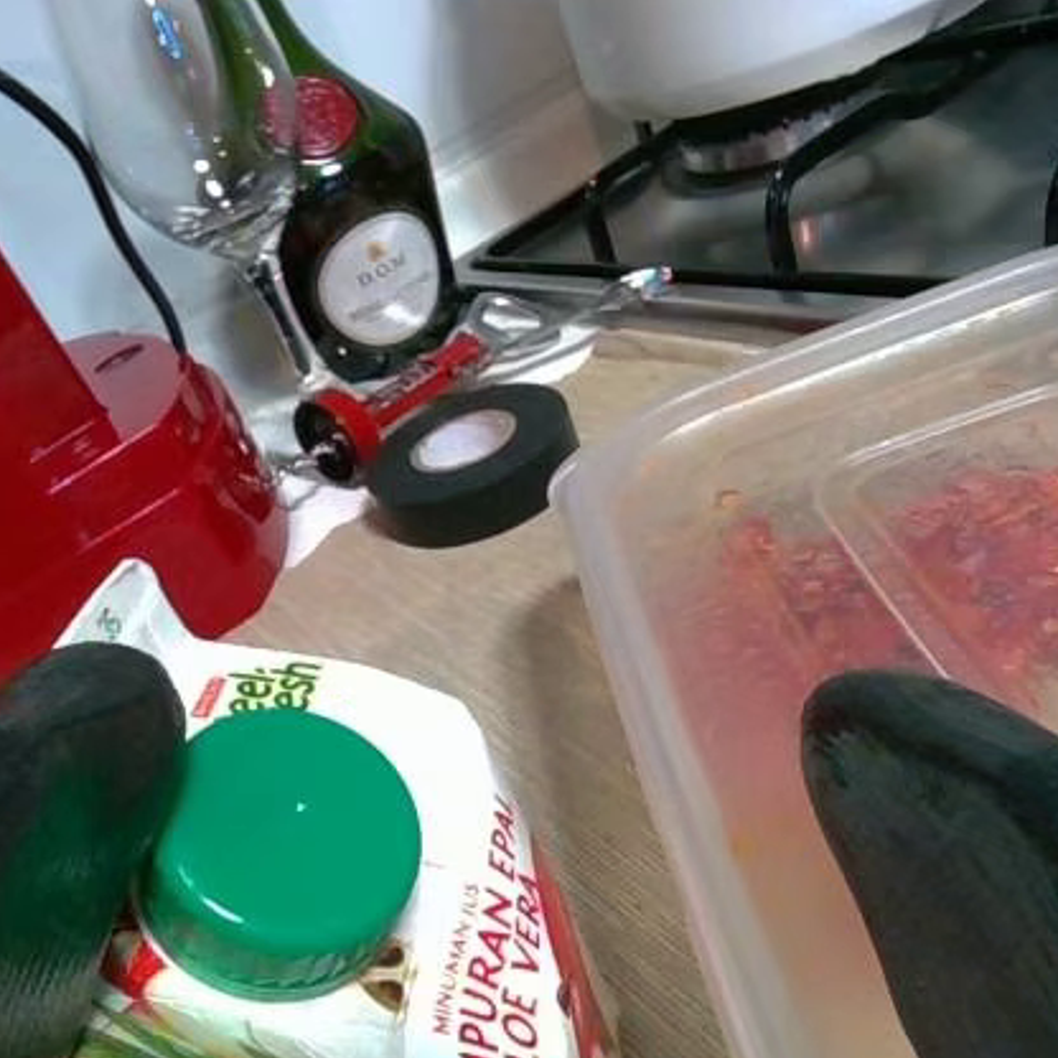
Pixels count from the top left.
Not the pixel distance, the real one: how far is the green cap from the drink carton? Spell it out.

three centimetres

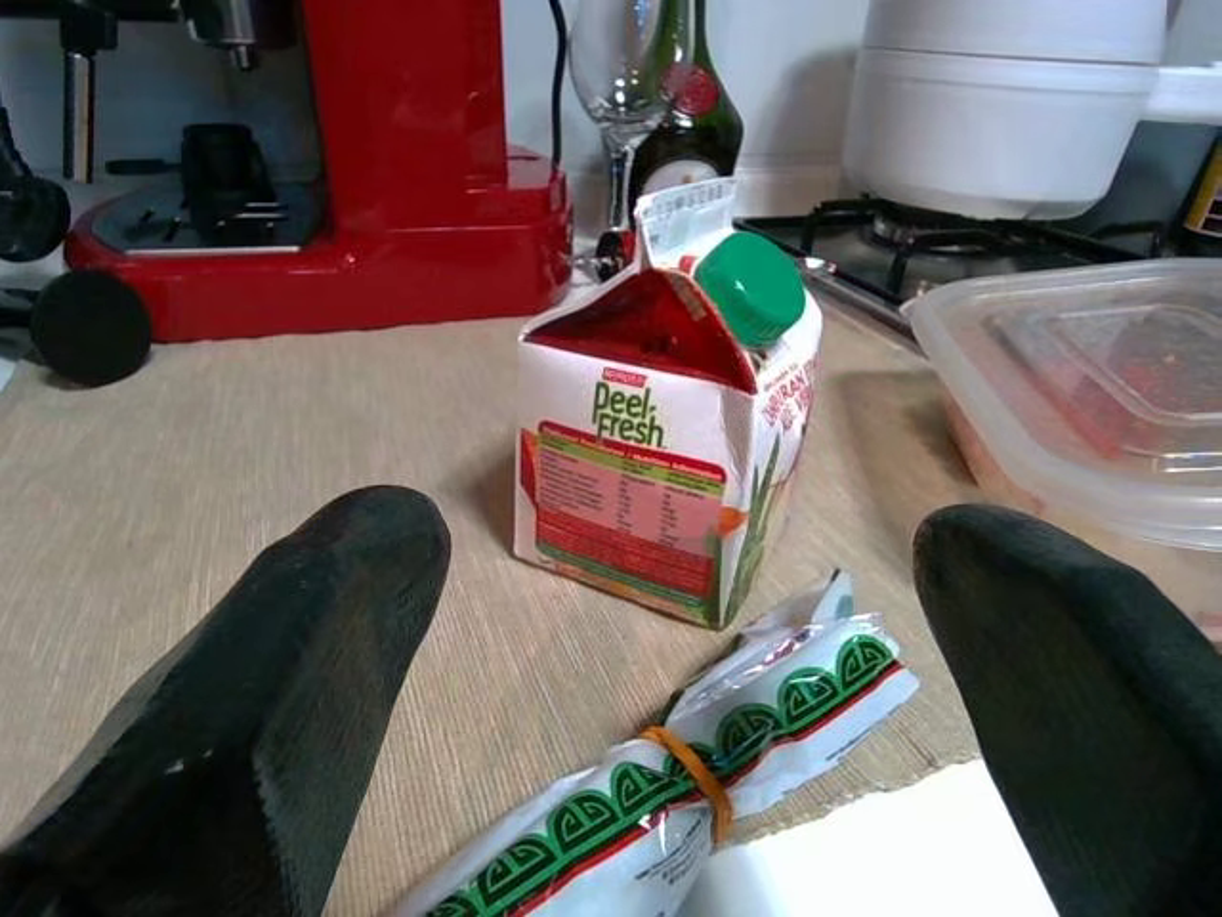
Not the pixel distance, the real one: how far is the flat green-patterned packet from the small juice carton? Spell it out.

nine centimetres

